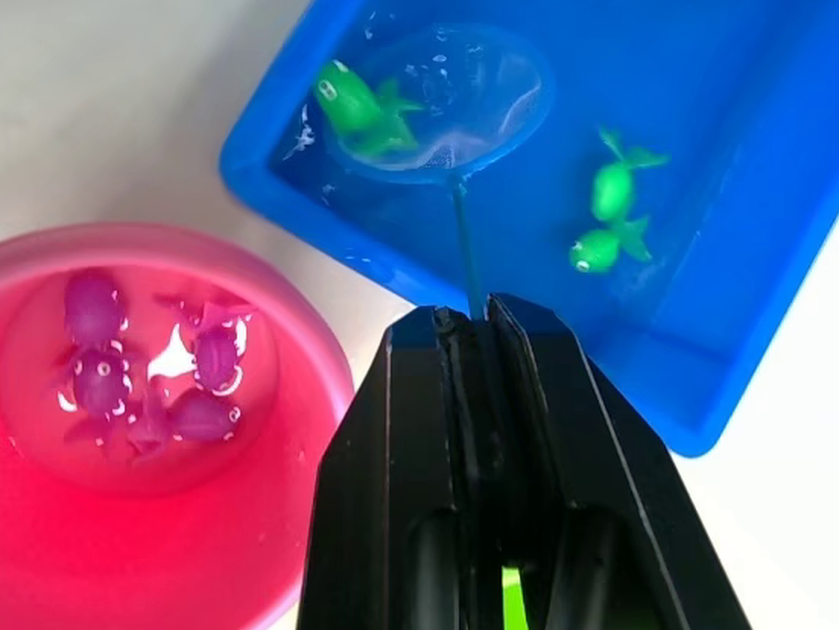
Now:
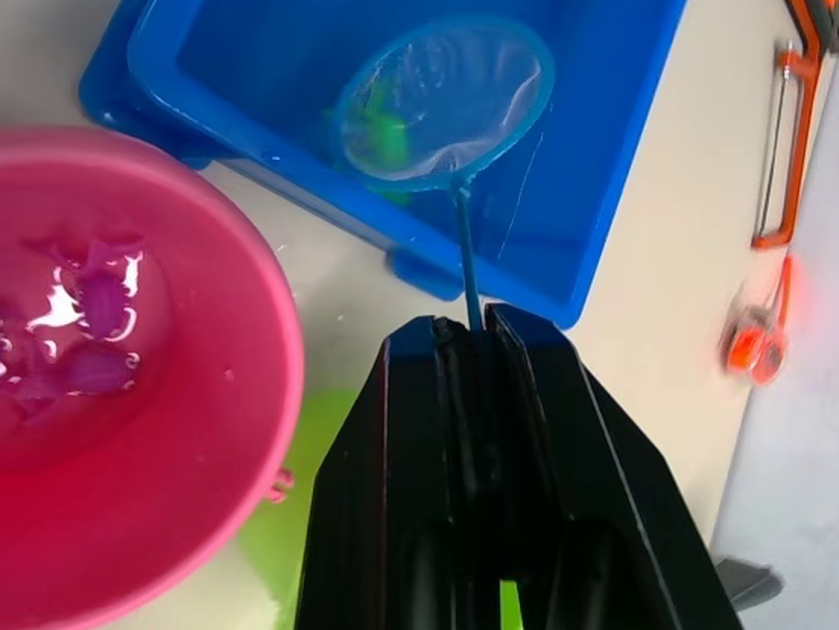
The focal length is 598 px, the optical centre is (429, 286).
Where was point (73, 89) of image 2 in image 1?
[218, 155]
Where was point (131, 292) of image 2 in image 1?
[240, 351]
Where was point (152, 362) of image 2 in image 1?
[251, 419]
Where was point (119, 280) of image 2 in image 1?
[232, 339]
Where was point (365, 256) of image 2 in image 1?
hidden
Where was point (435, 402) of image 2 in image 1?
on the gripper
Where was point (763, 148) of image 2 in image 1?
out of view
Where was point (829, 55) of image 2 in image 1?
out of view
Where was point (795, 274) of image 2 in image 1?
out of view
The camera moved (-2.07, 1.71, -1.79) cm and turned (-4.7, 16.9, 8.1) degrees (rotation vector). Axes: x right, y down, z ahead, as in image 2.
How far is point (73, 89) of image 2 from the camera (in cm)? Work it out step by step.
Match in image 1: (218, 155)
Lens distortion: small
Corrected for the turn = (218, 155) rotated by (4.7, -16.9, -8.1) degrees = (-44, 126)
Disparity in x = -44 − 73 = -117 px
Pixels from centre = -44 − 429 = -473 px
Depth = (focal length × move right − pixels from centre × move ahead) ÷ disparity = (598 × (-2.07) − (-473) × (-1.79)) ÷ (-117) = (-1237.86 − 846.67) ÷ (-117) = -2084.53 ÷ (-117) = 17.8 cm
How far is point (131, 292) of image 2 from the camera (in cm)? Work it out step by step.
Match in image 1: (240, 351)
Lens distortion: small
Corrected for the turn = (240, 351) rotated by (4.7, -16.9, -8.1) degrees = (32, 351)
Disparity in x = 32 − 131 = -99 px
Pixels from centre = 32 − 429 = -397 px
Depth = (focal length × move right − pixels from centre × move ahead) ÷ disparity = (598 × (-2.07) − (-397) × (-1.79)) ÷ (-99) = (-1237.86 − 710.63) ÷ (-99) = -1948.49 ÷ (-99) = 19.7 cm
